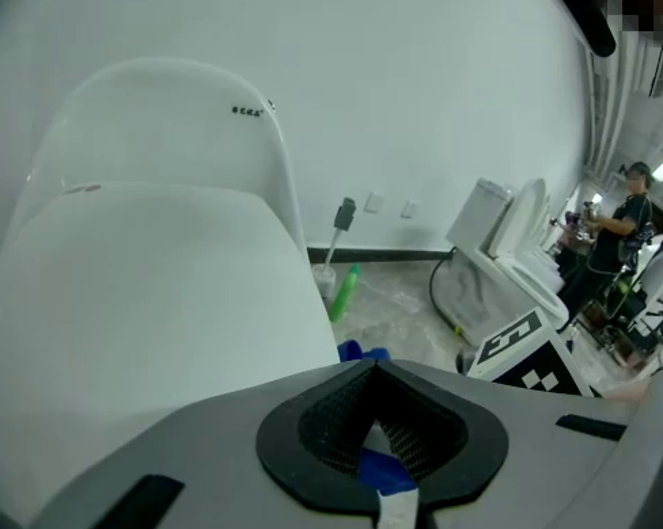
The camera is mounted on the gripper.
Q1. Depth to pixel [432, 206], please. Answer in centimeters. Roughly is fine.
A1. 107

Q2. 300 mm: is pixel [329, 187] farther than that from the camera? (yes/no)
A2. Yes.

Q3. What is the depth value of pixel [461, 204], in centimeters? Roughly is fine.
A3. 115

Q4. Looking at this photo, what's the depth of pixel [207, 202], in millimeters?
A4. 252

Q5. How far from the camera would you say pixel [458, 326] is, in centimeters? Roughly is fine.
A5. 89

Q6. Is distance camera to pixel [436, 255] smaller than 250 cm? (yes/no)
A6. Yes.

